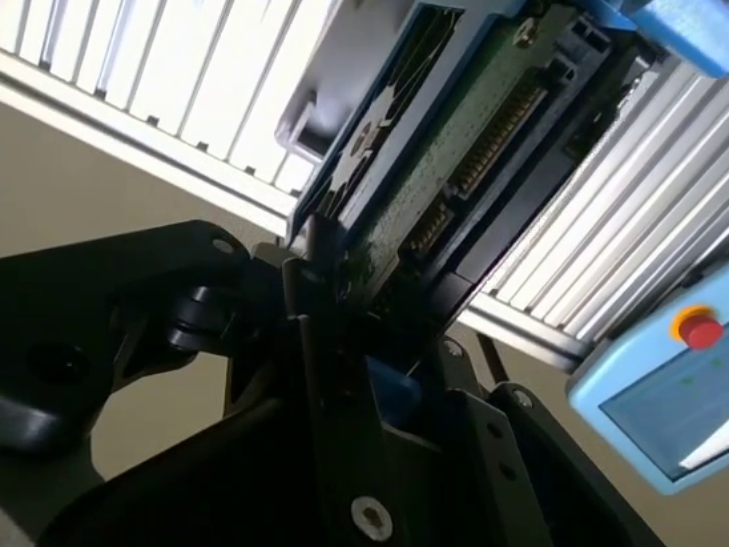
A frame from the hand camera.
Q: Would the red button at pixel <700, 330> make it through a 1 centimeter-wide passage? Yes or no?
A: no
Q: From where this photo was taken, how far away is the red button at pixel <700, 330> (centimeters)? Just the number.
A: 42.6
